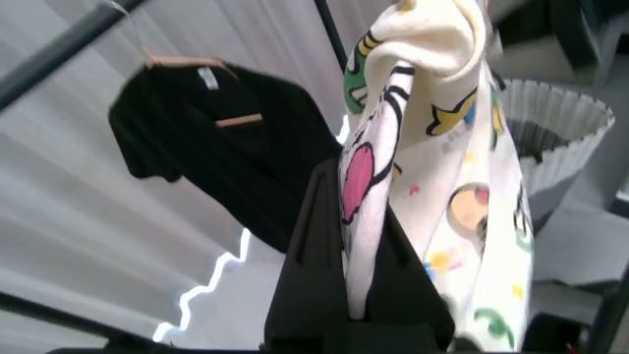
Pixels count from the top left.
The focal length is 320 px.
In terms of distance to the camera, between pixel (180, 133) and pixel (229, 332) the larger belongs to pixel (229, 332).
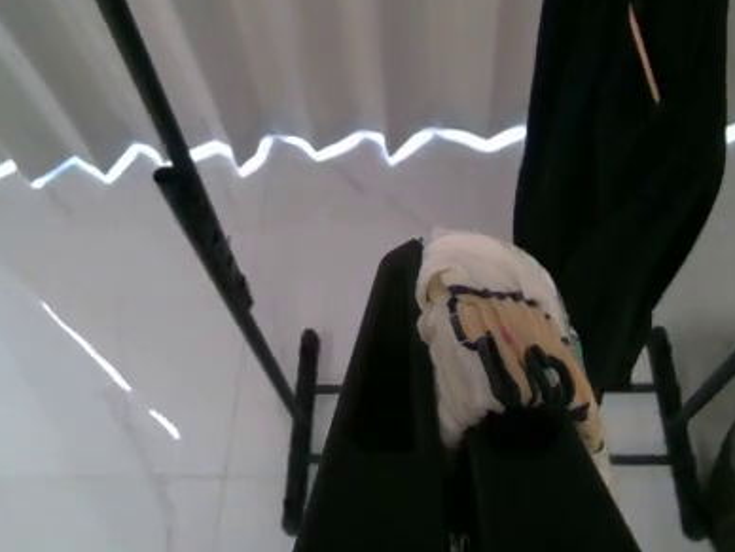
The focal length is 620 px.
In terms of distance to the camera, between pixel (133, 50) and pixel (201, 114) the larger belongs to pixel (201, 114).
